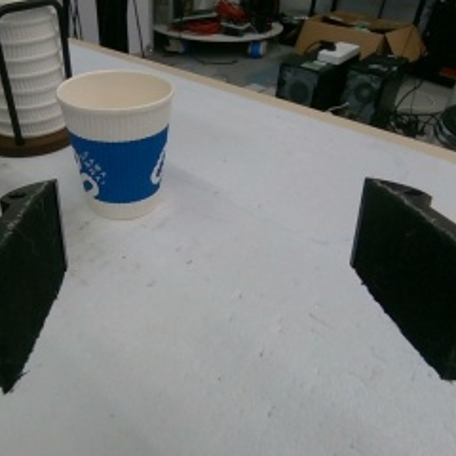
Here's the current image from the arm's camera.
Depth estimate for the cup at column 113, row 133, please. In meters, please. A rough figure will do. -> roughly 0.26 m
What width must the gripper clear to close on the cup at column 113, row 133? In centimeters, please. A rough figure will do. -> roughly 6 cm
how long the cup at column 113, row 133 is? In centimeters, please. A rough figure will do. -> roughly 11 cm
